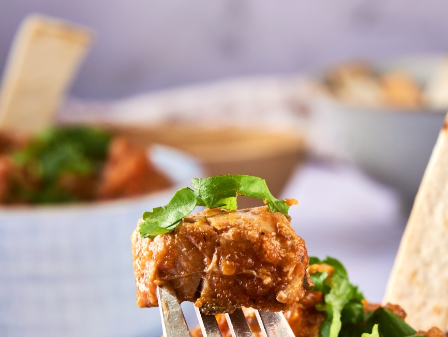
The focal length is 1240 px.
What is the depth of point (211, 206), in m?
0.23
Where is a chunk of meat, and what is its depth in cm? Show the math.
Position in the image: (224, 261)
Endpoints: (134, 263), (308, 260)
Span in pixels = √((308 − 134)² + (263 − 260)²) = 174 px
Actual span ≈ 3.1 cm
Depth = focal length × actual span / span in pixels = 1240 × 3.1 / 174 = 22.1 cm
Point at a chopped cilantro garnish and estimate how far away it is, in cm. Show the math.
Position in the image: (209, 198)
Endpoints: (142, 219), (266, 186)
Span in pixels = √((266 − 142)² + (219 − 186)²) = 128 px
Actual span ≈ 2.3 cm
Depth = focal length × actual span / span in pixels = 1240 × 2.3 / 128 = 22.3 cm
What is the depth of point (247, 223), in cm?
21.9
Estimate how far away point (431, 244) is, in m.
0.28
